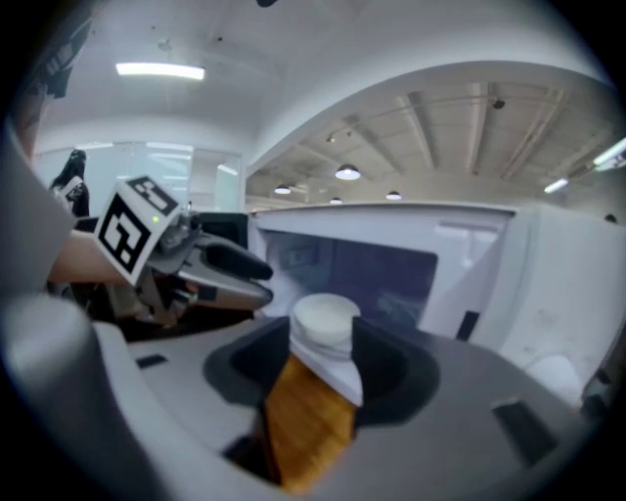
Q: how much farther is point (360, 296) compared to point (396, 305)
No need to be exact.
A: 5cm
Q: Tell me the distance from the viewpoint to point (237, 182). No need to be exact.
A: 263cm
Q: Please determine how far apart point (355, 197) and point (237, 182) are. No need to be exact.
A: 416cm
Q: Kindly provide the distance between point (396, 305) and point (405, 296). No need to be exact.
A: 4cm
Q: How far does point (405, 296) lie from the point of view of this shot? No need to be exact.
A: 33cm
Q: Point (355, 197) or point (286, 253), farther from camera?
A: point (355, 197)
